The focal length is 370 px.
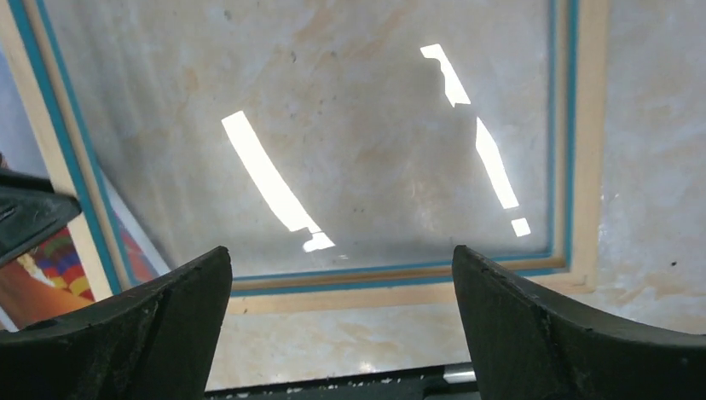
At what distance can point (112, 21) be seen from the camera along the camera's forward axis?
284mm

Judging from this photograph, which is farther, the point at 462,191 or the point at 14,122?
the point at 14,122

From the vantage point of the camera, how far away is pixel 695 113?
197 mm

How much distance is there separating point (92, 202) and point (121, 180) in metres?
0.091

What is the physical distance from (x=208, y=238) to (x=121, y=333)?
0.259 meters

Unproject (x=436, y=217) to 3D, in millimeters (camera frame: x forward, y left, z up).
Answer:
(257, -58, -12)

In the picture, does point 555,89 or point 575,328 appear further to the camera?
point 555,89

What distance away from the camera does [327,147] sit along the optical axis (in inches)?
10.41

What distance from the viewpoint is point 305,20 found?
0.242 metres

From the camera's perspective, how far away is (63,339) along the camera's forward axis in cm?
6.1

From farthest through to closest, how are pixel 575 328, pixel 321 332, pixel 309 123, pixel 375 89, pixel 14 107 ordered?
pixel 14 107, pixel 321 332, pixel 309 123, pixel 375 89, pixel 575 328

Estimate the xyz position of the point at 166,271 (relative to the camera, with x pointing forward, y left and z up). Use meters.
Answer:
(0.345, 0.176, -0.068)

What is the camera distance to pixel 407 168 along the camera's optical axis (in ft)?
0.828

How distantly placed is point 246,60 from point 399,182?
5.48 inches

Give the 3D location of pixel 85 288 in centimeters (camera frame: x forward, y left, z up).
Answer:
(39.2, 28.9, -9.6)

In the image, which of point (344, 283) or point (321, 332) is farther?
point (321, 332)

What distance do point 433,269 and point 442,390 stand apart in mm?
106

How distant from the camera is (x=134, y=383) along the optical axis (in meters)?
0.079

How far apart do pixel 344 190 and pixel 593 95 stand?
165 millimetres

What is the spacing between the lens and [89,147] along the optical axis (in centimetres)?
24.8

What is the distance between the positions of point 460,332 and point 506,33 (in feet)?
0.680

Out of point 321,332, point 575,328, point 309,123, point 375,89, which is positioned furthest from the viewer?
point 321,332

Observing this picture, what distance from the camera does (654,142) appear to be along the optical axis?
0.206 meters
